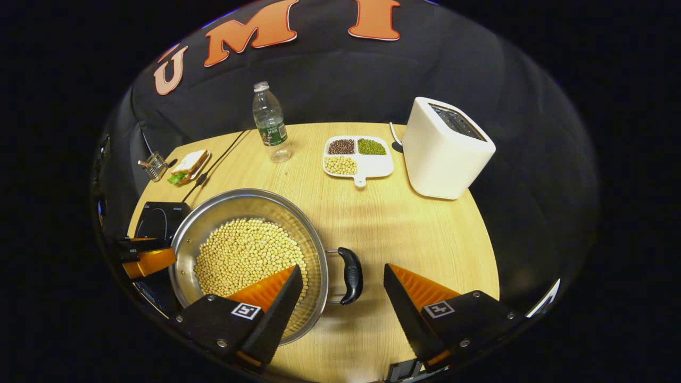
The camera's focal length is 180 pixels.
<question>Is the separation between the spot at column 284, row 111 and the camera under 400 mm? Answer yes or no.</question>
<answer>no</answer>
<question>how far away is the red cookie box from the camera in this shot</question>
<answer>The camera can't see the red cookie box from here.</answer>
